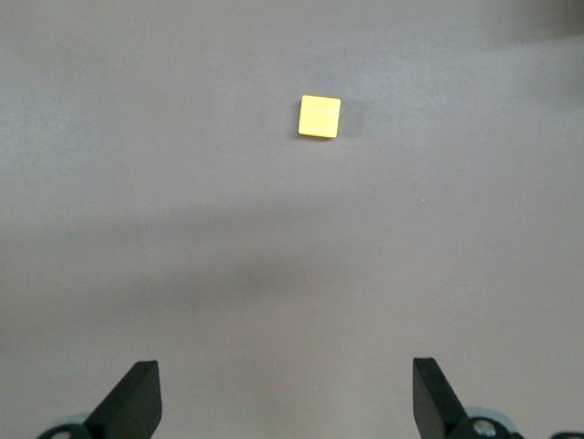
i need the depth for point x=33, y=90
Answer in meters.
Depth: 0.61 m.
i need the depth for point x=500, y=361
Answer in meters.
Depth: 0.64 m.
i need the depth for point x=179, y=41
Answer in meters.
Depth: 0.58 m.
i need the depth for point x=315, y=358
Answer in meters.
Depth: 0.65 m.
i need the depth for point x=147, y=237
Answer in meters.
Depth: 0.63 m.
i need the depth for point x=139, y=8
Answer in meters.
Depth: 0.58 m.
